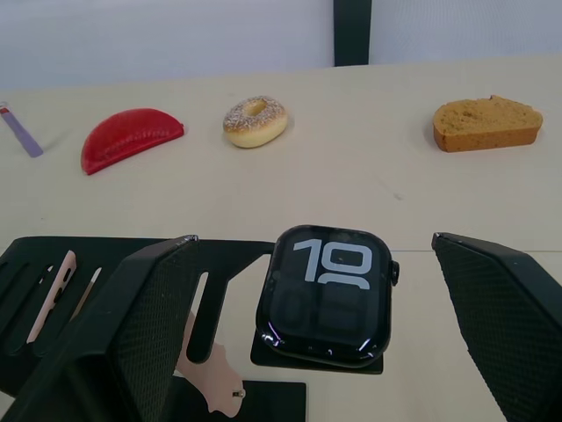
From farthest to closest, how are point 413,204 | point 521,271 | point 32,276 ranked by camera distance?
point 413,204, point 32,276, point 521,271

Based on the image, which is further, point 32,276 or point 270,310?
point 32,276

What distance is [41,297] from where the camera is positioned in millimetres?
120

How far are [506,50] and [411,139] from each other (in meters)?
0.455

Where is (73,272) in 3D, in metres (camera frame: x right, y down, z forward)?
(-0.077, 0.023, 0.129)

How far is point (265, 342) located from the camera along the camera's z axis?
3.44 inches

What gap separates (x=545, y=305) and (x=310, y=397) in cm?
20.7

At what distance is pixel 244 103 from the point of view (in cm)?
48.6

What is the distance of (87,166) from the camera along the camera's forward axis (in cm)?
46.0

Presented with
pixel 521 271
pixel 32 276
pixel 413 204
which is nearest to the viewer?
pixel 521 271

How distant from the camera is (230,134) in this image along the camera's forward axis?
464 millimetres

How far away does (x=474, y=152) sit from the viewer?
1.316 feet

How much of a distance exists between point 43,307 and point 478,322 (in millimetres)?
133

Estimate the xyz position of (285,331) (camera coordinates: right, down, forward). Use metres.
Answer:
(0.002, 0.030, 0.086)

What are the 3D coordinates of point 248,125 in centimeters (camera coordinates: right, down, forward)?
(-4.1, -11.2, 45.6)

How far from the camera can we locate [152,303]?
69 mm

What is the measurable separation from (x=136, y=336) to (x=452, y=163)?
0.406m

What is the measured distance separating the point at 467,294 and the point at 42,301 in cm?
13.4

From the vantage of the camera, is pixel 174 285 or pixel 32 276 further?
pixel 32 276

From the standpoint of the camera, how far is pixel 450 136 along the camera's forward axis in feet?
1.287

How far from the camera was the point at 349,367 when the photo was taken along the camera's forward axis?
0.277ft

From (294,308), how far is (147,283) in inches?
1.38
